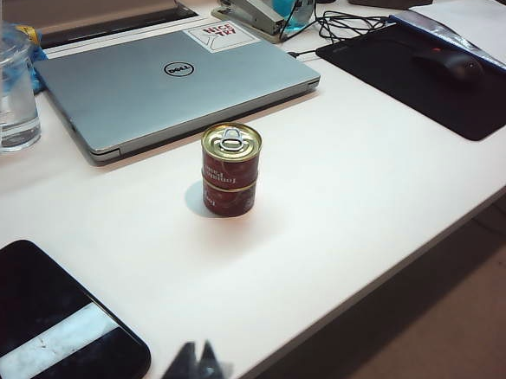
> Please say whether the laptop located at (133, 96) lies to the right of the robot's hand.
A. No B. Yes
A
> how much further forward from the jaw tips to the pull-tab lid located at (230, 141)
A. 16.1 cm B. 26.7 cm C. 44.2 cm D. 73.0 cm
B
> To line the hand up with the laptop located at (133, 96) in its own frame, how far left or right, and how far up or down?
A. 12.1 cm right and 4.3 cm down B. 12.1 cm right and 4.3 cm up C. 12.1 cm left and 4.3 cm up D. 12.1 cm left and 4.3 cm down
D
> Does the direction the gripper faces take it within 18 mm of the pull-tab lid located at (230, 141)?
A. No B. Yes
A
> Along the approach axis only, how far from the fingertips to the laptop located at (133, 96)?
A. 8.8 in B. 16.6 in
B
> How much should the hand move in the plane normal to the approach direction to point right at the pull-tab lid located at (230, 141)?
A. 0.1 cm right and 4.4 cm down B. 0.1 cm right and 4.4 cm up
A
